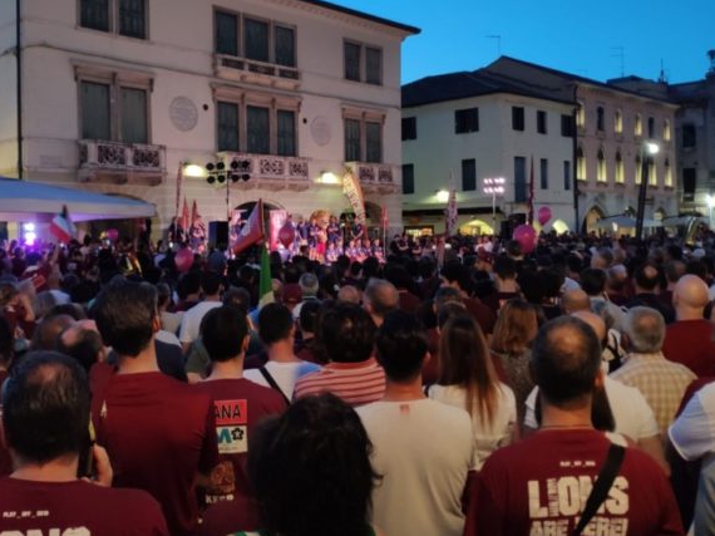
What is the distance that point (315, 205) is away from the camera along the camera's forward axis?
30.4m

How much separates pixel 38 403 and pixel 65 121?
73.1ft

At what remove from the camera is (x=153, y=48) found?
81.8ft

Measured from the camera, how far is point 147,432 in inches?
137

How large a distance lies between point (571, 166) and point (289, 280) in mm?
36556

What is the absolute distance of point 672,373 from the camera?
4651mm

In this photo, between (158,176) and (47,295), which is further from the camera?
(158,176)

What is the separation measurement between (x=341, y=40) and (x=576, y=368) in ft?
98.2

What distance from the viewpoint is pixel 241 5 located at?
27514 millimetres

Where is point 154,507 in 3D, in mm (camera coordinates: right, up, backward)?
(-605, -714, -2360)

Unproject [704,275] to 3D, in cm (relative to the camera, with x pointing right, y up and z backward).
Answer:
(415, -8, -978)

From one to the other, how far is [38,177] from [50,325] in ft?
60.6

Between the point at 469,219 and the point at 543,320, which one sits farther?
the point at 469,219

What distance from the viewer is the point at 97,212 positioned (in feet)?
40.4

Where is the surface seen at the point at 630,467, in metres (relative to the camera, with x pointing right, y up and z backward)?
(0.90, -0.66, -2.72)

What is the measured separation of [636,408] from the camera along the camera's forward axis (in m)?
3.77

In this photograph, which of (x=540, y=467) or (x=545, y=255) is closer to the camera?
(x=540, y=467)

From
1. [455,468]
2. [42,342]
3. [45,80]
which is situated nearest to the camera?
[455,468]

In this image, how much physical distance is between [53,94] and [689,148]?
50.2 metres

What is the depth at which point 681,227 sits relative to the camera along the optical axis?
42.4 m

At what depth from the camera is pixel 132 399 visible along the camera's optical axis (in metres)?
3.56

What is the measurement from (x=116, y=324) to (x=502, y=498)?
75.5 inches

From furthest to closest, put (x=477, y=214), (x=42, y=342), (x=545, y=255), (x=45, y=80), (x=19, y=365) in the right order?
(x=477, y=214), (x=45, y=80), (x=545, y=255), (x=42, y=342), (x=19, y=365)
